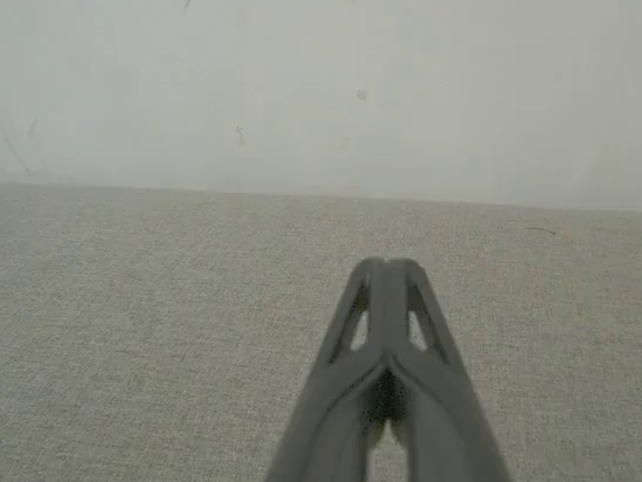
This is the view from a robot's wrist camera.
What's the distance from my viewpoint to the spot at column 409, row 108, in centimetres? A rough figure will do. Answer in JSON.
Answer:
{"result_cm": 53}
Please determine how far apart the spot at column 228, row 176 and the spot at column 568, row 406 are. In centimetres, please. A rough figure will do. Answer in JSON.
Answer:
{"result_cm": 44}
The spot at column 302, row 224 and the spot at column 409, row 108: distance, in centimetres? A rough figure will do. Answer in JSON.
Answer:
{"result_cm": 19}
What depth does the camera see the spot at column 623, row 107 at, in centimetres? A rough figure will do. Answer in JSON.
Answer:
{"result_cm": 48}
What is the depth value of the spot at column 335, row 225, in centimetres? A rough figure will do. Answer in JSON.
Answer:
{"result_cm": 40}
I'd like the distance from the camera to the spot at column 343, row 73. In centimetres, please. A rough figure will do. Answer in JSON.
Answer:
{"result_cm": 52}
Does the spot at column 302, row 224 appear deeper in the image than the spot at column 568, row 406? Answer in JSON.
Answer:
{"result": true}
